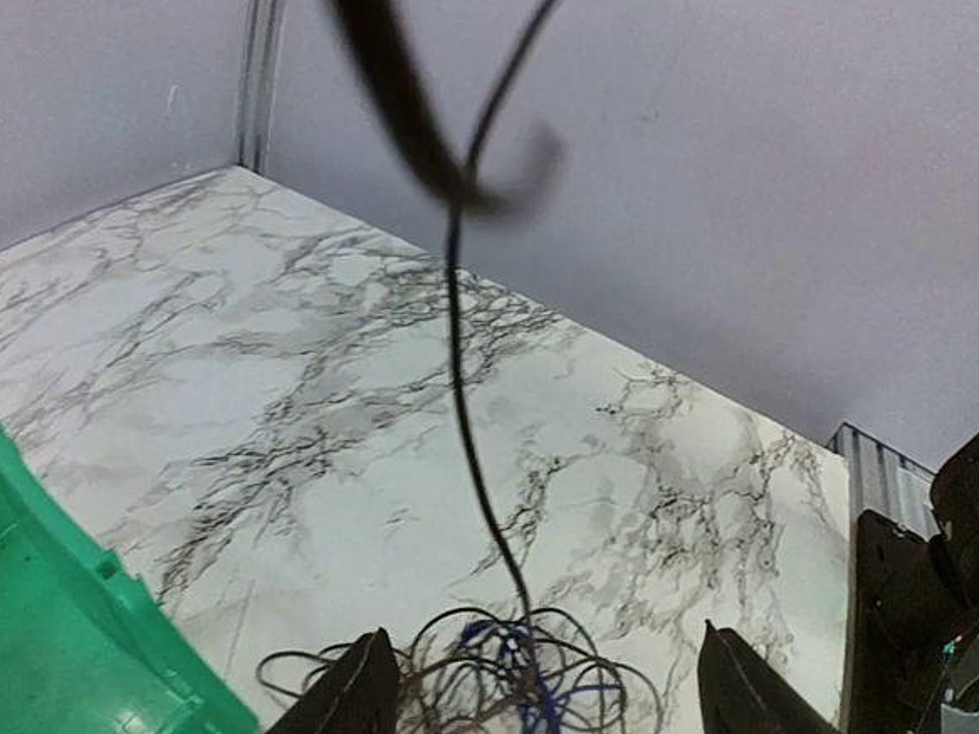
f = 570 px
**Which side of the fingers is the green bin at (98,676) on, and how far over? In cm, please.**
left 18.4

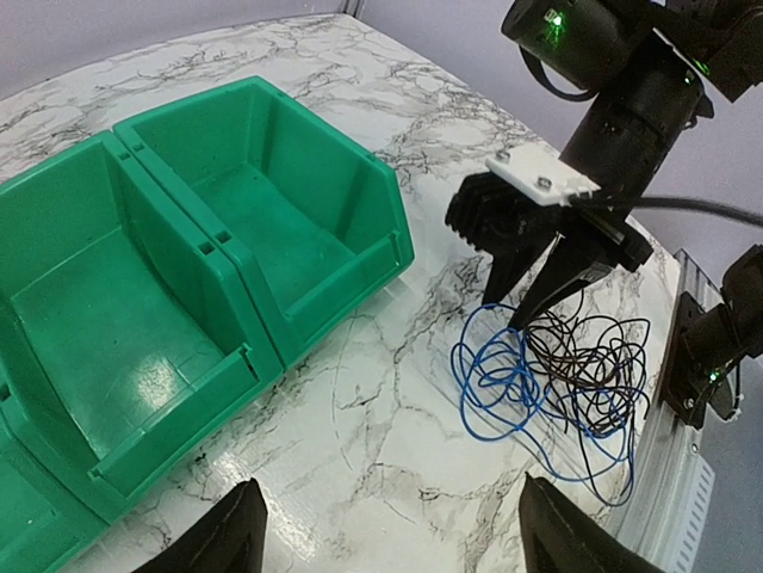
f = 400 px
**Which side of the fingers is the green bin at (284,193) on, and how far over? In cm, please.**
left 8.5

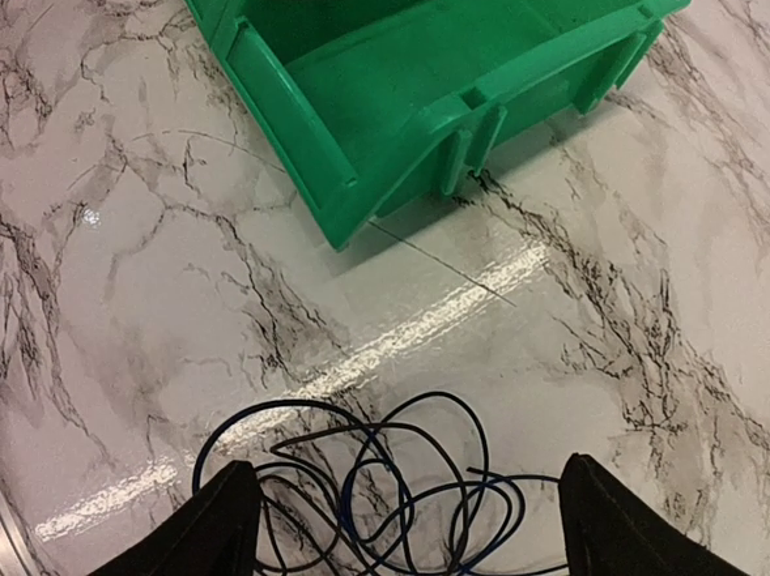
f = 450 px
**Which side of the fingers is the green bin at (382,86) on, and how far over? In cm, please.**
left 1.3

